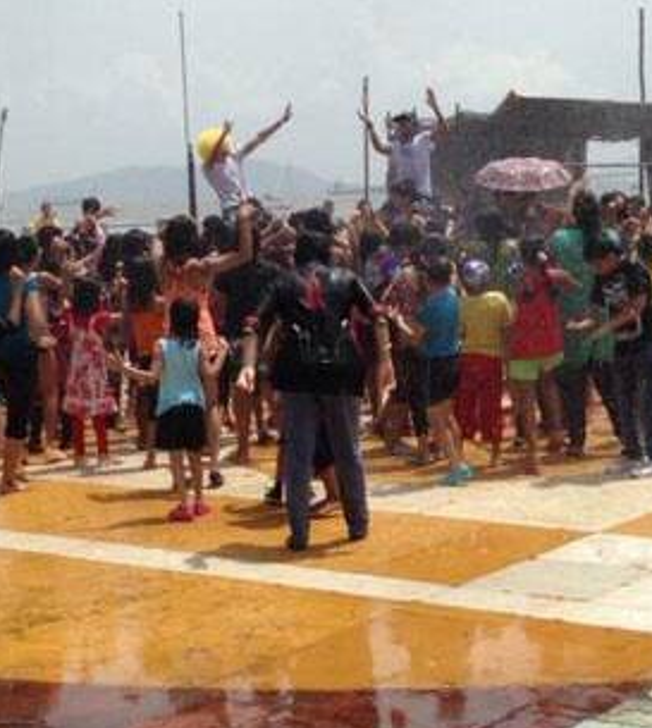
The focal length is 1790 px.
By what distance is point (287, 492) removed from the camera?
9.02 metres

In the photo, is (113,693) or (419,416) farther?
(419,416)

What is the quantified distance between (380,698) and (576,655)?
91 centimetres

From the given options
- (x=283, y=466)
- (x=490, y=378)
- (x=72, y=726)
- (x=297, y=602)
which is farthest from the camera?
(x=490, y=378)

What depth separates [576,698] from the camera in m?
6.33

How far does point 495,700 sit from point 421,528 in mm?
3229

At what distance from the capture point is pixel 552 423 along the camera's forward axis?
12.1 meters

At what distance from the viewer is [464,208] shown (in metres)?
22.6

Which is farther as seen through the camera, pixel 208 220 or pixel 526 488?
pixel 208 220

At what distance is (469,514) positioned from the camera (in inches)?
390

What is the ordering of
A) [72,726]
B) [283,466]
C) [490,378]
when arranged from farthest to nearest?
[490,378] → [283,466] → [72,726]

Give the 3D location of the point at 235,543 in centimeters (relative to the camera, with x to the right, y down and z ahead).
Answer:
(-48, 94, 935)

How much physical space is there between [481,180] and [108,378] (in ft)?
19.7

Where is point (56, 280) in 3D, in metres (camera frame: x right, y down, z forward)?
(-1.83, -0.56, 12.19)

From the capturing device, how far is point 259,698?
6464mm

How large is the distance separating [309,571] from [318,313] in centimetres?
128

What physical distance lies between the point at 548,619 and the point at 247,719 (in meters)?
1.77

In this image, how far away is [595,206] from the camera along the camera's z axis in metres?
11.2

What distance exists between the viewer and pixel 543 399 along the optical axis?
1215cm

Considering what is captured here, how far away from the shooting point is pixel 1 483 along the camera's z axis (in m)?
11.4

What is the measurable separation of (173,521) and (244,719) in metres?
3.87

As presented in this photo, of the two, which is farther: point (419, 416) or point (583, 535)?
point (419, 416)

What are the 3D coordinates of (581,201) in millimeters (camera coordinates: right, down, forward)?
(1578, -999, 11186)
